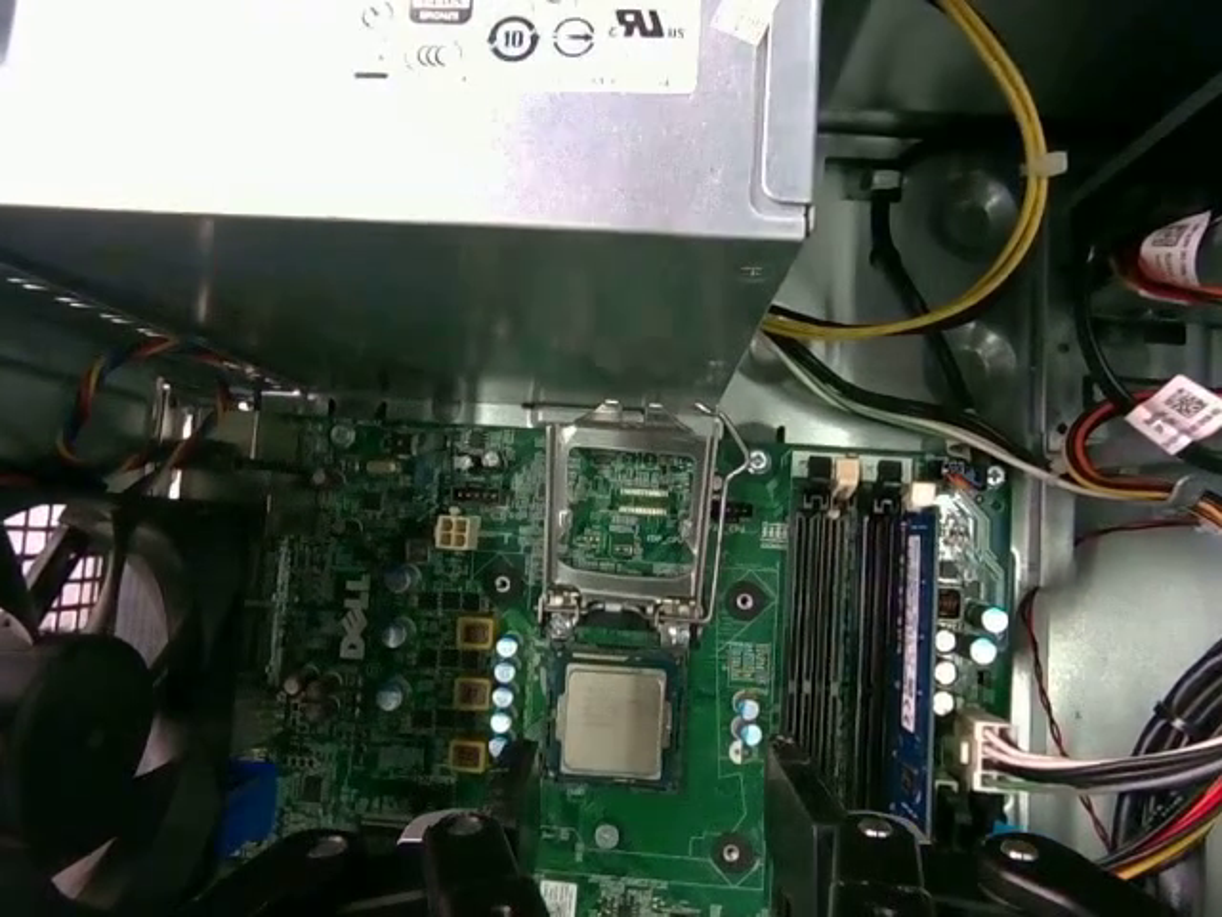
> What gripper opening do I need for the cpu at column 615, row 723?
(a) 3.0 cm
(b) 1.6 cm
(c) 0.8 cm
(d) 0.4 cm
(a)
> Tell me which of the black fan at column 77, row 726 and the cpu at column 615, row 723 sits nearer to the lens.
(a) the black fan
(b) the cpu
(a)
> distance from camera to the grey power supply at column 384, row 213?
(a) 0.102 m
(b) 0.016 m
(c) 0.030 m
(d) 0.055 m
(a)
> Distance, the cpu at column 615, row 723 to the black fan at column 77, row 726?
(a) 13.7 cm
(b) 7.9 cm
(a)
